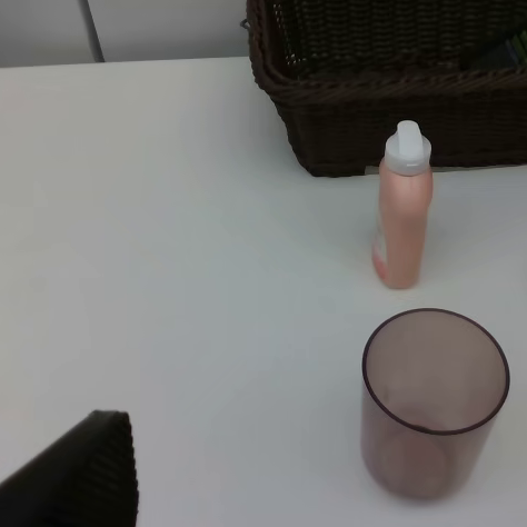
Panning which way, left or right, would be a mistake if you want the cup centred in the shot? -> left
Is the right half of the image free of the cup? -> no
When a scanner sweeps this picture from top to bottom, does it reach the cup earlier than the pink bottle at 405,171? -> no
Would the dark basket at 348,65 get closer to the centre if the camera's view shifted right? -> yes
